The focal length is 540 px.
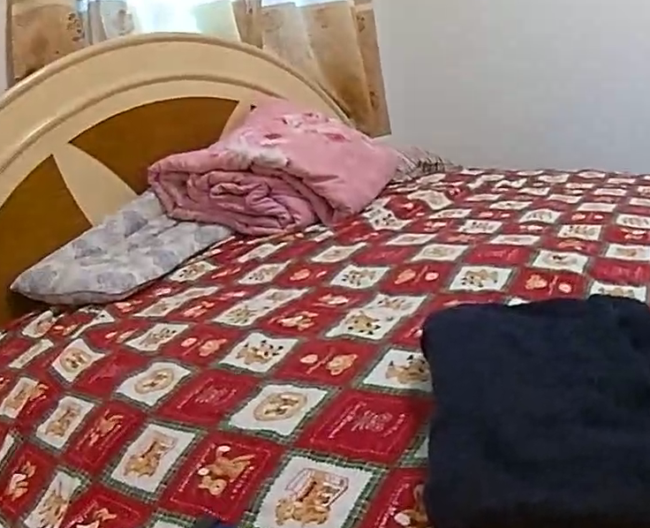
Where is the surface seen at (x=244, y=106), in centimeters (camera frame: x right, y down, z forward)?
(-25.6, -47.1, 156.7)

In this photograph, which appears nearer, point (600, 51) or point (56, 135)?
point (56, 135)

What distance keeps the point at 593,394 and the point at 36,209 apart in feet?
3.72

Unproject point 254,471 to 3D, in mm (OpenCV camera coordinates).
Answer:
(-62, 164, 415)

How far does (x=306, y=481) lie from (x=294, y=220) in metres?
0.83

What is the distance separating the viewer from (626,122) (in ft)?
6.34

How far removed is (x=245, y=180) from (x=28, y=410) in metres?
0.71

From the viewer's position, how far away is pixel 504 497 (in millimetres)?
273

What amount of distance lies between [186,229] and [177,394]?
701 millimetres

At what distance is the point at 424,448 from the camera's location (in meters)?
0.39

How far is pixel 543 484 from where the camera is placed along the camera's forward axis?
0.27 m

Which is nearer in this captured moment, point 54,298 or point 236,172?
point 54,298

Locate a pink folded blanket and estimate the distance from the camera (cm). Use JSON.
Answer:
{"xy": [275, 177], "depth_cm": 118.2}

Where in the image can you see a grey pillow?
[123,251]

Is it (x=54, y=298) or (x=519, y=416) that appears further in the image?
(x=54, y=298)

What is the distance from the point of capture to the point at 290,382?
53.4 cm

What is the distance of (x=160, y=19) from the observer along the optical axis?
1351mm

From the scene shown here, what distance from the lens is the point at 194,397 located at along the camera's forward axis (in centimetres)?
54.9

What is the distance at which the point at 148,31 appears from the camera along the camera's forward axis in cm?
132.9
